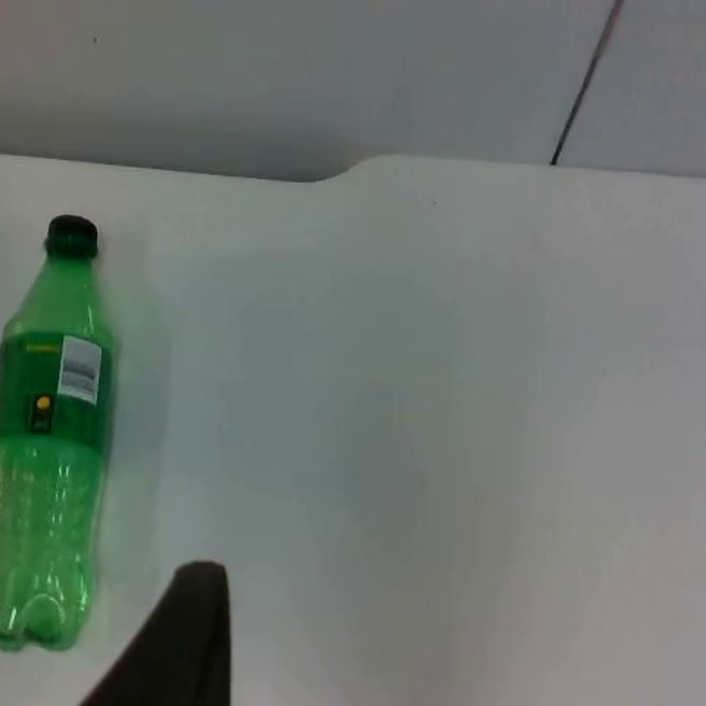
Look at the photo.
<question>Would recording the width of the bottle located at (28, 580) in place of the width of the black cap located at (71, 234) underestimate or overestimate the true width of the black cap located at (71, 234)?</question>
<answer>Overestimate.</answer>
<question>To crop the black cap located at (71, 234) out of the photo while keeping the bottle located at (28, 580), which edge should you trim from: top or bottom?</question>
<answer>Top.</answer>
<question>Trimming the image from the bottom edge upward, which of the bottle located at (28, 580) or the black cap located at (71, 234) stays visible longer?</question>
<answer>The black cap.</answer>
